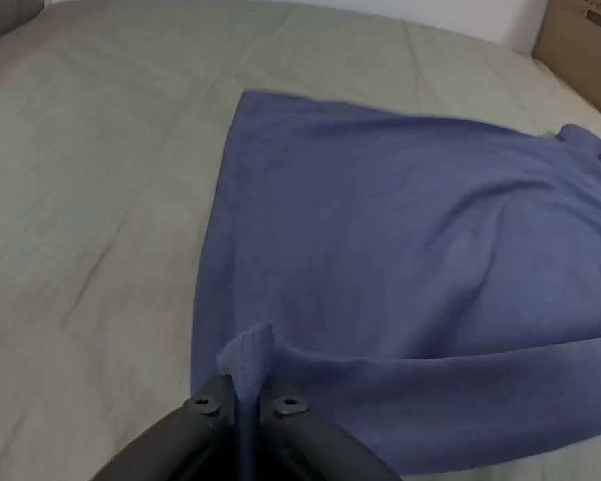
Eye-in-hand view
point 500,56 distance from viewpoint (cm)	88
point 181,361 distance from viewpoint (cm)	21
point 452,211 distance from viewpoint (cm)	34
point 9,49 distance from viewpoint (cm)	52
point 68,72 distance from viewpoint (cm)	46
